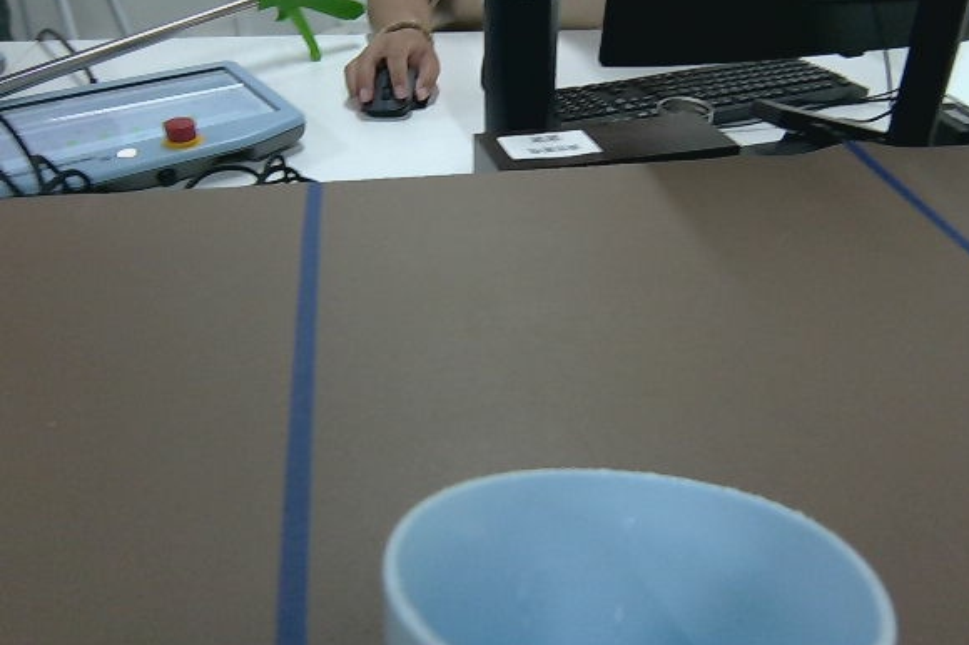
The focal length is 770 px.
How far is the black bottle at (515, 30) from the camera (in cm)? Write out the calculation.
Real span ≈ 6.0 cm
Edges: (485, 30), (557, 30)
Span in the image = 557 − 485 = 72 px
Depth = focal length × real span ÷ span in the image = 770 × 6.0 ÷ 72 = 64.2 cm
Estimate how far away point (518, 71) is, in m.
0.66
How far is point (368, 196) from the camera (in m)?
0.52
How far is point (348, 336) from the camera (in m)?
0.38
